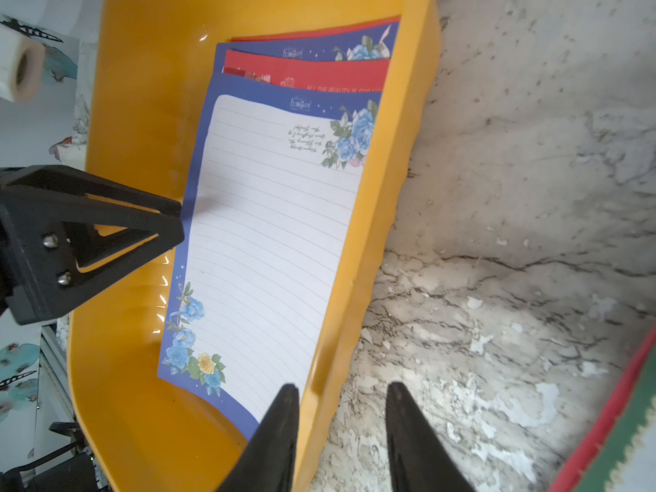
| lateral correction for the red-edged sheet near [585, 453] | right |
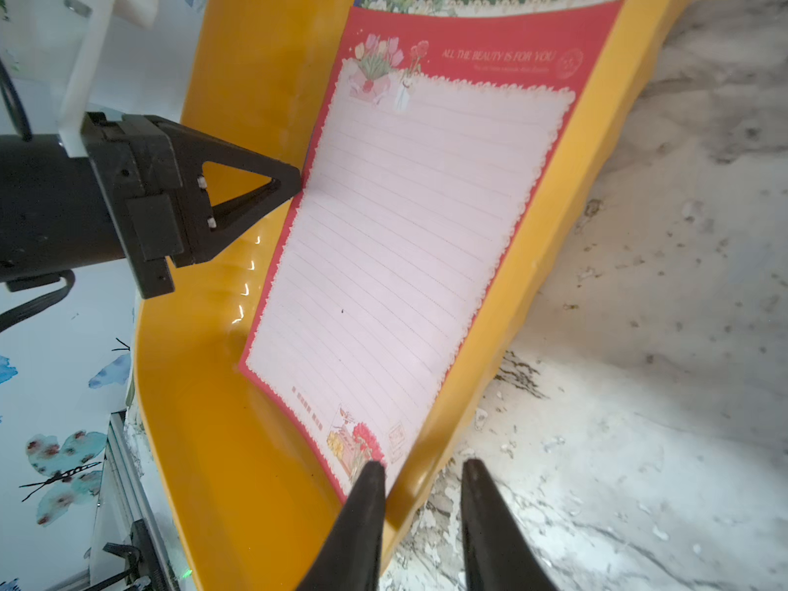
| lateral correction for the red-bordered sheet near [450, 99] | right |
